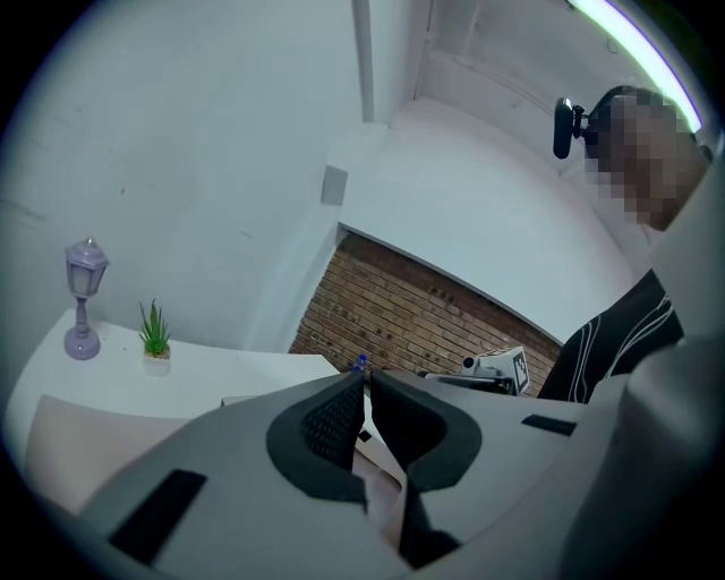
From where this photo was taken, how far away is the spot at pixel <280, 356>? ~49.4 centimetres
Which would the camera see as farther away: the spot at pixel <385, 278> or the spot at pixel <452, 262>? the spot at pixel <385, 278>
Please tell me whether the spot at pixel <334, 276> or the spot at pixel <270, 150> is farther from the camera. the spot at pixel <334, 276>
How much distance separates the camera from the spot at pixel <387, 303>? ~104.8 centimetres
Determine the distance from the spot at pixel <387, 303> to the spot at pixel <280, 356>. ~70.5 centimetres
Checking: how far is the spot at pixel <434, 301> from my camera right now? ~103.0 centimetres
